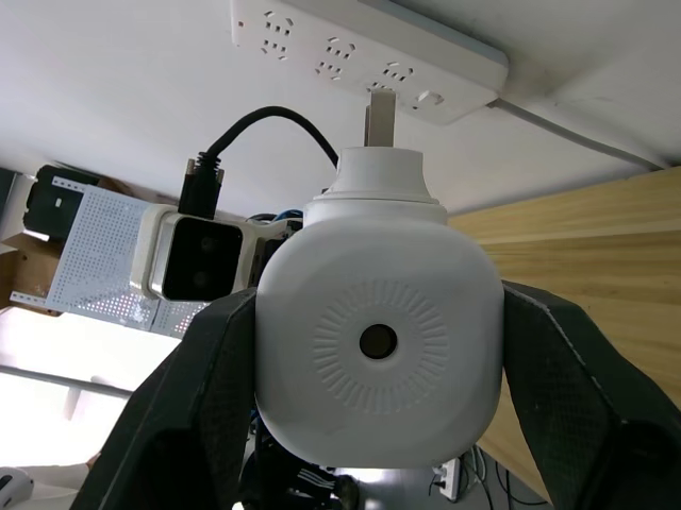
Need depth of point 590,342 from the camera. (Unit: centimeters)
6.7 centimeters
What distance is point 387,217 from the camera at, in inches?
3.8 inches
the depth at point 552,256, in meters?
0.442 meters
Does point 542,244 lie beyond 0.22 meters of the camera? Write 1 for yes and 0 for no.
1
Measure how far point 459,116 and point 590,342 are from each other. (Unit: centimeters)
27.6 centimeters
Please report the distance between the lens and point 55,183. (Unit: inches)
47.5 inches
